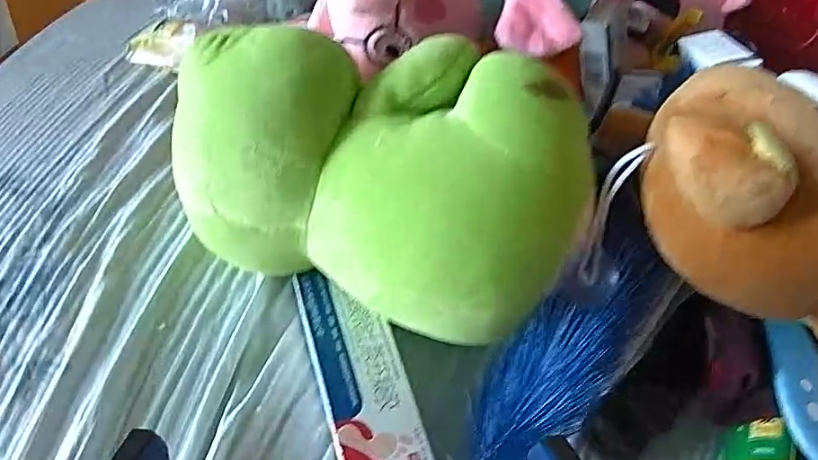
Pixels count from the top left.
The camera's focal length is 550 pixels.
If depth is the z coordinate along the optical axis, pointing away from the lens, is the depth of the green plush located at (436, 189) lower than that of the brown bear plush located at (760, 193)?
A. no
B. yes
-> A. no
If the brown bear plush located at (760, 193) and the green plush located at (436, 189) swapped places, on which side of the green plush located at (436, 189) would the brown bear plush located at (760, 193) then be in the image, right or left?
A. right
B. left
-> B. left
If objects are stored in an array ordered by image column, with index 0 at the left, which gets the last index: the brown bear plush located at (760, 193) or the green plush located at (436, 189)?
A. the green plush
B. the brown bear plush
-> B. the brown bear plush
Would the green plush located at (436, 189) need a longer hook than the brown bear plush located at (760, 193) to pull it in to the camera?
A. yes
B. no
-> A. yes
